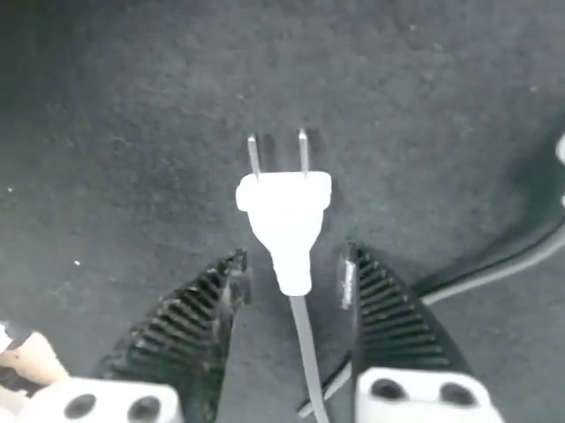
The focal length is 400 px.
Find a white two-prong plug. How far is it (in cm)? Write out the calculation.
Pixel: (285, 203)
Edges: (236, 200), (322, 218)
Size in pixels = √((322 - 236)² + (218 - 200)²) = 88 px
Real size ≈ 2.6 cm
Depth = focal length × real size / size in pixels = 400 × 2.6 / 88 = 11.8 cm
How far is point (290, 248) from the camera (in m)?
0.11
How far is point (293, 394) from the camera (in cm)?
16.3
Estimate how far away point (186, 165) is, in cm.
11.6
